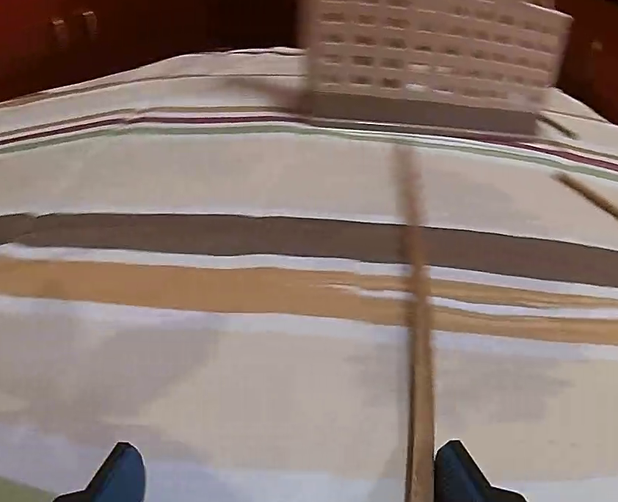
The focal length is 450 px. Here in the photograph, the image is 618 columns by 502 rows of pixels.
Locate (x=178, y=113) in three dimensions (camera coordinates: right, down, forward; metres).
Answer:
(-0.094, -0.105, 0.317)

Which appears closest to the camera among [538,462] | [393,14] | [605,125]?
[538,462]

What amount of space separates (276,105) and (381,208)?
152 millimetres

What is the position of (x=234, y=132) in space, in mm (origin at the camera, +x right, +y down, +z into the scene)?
(-47, -78, 284)

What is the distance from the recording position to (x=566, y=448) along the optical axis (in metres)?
0.117

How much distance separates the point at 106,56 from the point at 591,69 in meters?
0.813

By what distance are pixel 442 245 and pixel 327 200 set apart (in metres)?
0.059

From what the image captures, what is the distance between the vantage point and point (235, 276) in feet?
0.573

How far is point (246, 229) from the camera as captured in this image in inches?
7.85

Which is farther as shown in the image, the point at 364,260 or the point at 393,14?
the point at 393,14

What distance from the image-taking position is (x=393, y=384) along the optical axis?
0.137 m

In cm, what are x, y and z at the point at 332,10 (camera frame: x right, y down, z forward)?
(1.6, -14.9, 25.0)

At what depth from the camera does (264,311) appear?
160 millimetres

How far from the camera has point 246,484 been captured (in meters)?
0.108

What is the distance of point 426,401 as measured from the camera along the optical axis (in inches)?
5.15

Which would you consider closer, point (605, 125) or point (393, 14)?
point (393, 14)

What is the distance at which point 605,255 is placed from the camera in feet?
0.658

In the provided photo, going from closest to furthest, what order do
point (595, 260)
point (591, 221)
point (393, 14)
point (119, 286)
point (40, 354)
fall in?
point (40, 354), point (119, 286), point (595, 260), point (591, 221), point (393, 14)

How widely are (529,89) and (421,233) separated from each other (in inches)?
6.93

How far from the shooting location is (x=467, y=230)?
0.206 meters

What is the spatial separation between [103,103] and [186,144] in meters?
0.145

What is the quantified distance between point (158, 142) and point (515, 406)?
251 mm

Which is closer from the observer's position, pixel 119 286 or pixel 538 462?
pixel 538 462
